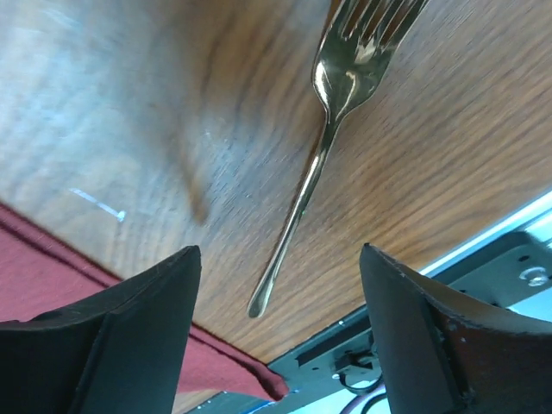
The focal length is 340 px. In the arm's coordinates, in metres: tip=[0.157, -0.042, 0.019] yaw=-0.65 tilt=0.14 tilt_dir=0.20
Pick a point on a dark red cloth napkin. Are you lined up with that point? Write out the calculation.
Dark red cloth napkin: pixel (45, 276)
Spot straight below the gripper: (276, 224)
Gap right in the image ≈ -0.117 m
Gap up in the image ≈ -0.024 m
Image right, in the arm's axes = (cos(yaw), sin(yaw)) = (cos(-0.65), sin(-0.65)) = (0.796, -0.605)
Image up, in the arm's axes = (-sin(yaw), cos(yaw)) = (0.605, 0.796)
Move = gap right · image right + gap up · image up = -0.117 · (0.796, -0.605) + (-0.024) · (0.605, 0.796) = (-0.108, 0.052) m
Target = tip + move = (0.157, -0.042) + (-0.108, 0.052) = (0.049, 0.010) m
Length of the move = √((-0.108)² + 0.052²) = 0.120 m
Lined up (within 0.02 m)? 0.120 ≥ 0.02, so no
